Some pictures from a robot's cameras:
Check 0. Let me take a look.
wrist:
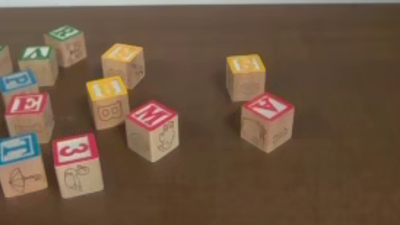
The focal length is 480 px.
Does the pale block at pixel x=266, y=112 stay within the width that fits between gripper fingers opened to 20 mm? nope
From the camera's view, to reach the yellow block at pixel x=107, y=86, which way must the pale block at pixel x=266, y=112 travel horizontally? left
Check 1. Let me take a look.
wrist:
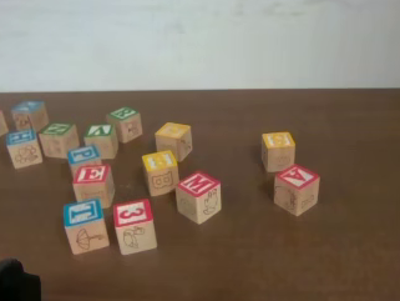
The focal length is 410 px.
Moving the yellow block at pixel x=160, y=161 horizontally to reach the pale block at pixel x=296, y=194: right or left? right
